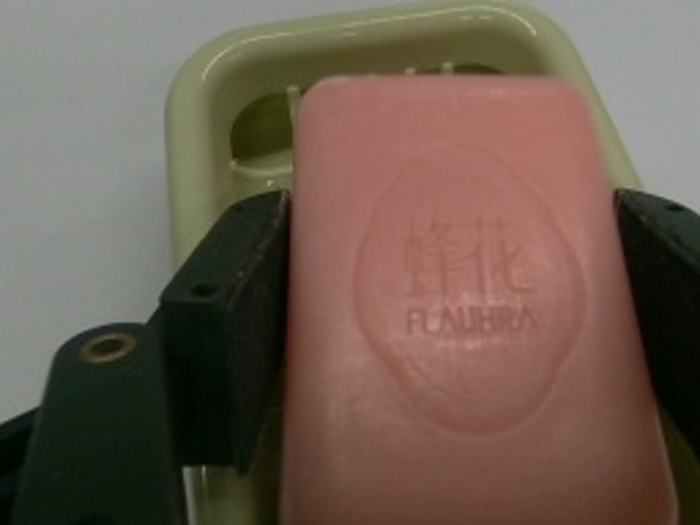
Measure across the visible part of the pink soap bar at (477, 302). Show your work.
Physical span: about 4.3 cm
Opposite edges: (291, 302), (630, 302)
Span in pixels = 630 - 291 = 339 px
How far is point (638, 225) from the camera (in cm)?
8.1
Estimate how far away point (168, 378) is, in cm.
6.3
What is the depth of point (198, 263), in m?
0.074
